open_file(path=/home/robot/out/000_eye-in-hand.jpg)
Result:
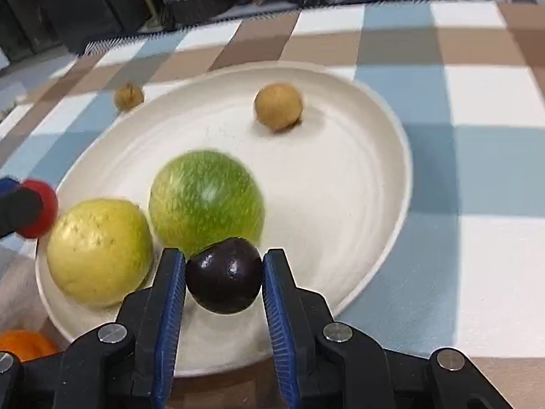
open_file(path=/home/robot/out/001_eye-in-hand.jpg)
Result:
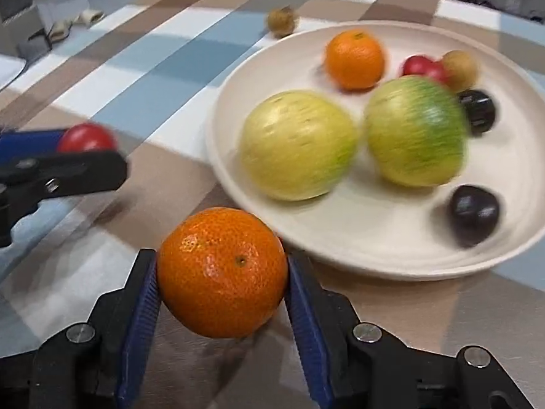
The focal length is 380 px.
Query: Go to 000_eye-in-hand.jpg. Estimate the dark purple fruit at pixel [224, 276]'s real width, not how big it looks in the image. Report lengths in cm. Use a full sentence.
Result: In reality, the dark purple fruit at pixel [224, 276] is 2.5 centimeters wide.
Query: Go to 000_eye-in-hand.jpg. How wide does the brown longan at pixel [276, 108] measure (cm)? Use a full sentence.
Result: The real-world width of the brown longan at pixel [276, 108] is close to 2.8 centimeters.
